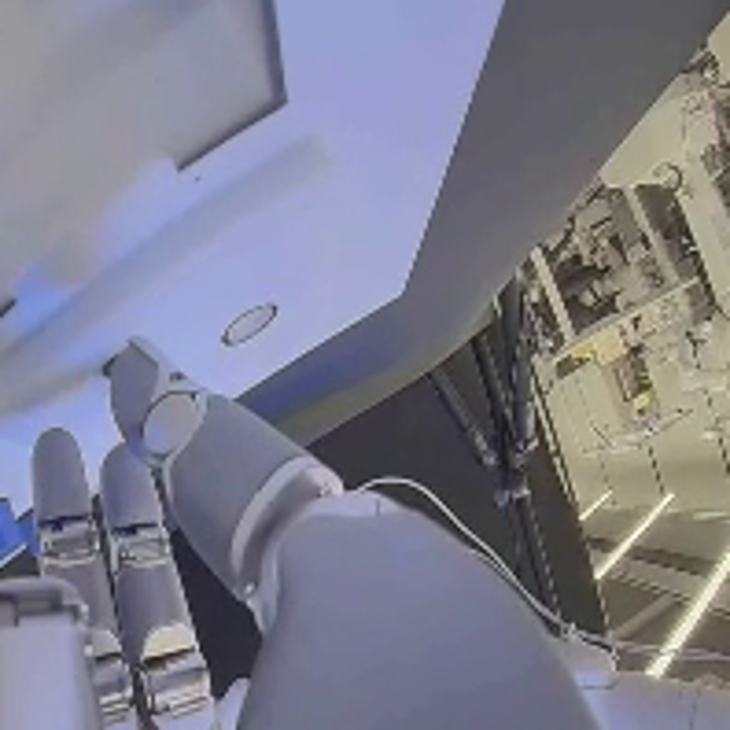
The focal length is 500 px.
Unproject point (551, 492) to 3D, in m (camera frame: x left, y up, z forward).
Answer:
(-0.558, -0.272, 1.420)

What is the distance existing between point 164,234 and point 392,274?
0.16 meters

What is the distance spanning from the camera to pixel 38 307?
0.322ft

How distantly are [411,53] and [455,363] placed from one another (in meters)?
0.67

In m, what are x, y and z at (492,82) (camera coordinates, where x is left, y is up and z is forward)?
(-0.040, 0.071, 0.151)

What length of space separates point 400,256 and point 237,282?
102 millimetres

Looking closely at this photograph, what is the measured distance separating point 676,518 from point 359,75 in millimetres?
4875

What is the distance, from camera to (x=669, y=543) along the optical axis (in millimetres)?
3855

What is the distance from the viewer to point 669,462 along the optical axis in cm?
396.4

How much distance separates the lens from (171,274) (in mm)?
124

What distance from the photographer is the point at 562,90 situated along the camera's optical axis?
0.18 meters

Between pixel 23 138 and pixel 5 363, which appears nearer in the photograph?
pixel 23 138

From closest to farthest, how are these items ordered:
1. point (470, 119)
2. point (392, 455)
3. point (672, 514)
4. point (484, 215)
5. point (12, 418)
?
point (12, 418) < point (470, 119) < point (484, 215) < point (392, 455) < point (672, 514)

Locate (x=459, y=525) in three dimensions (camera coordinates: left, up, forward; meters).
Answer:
(-0.141, -0.181, 0.709)

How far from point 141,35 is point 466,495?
701 millimetres

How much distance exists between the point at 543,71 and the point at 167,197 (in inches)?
5.02

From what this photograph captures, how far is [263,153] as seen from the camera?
114mm

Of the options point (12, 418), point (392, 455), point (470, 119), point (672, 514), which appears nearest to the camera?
point (12, 418)

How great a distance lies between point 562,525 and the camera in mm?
1404

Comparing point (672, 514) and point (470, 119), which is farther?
point (672, 514)

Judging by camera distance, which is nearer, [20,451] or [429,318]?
[20,451]

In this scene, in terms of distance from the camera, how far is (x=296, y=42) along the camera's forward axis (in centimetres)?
9.2

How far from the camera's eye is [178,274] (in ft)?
0.42
